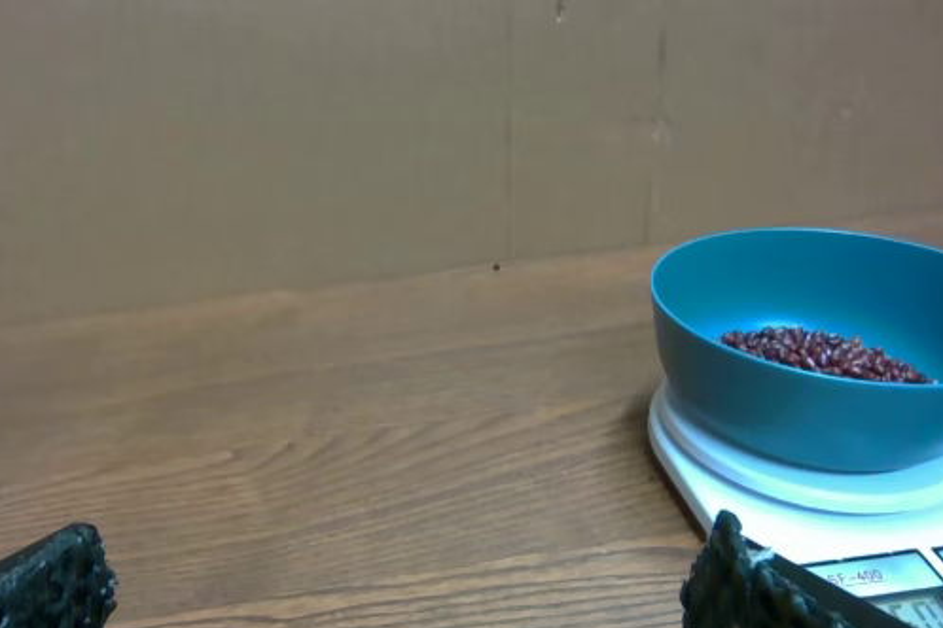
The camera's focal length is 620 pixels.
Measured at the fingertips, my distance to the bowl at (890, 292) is thirty-seven centimetres.
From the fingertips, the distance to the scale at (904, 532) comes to twenty-eight centimetres.
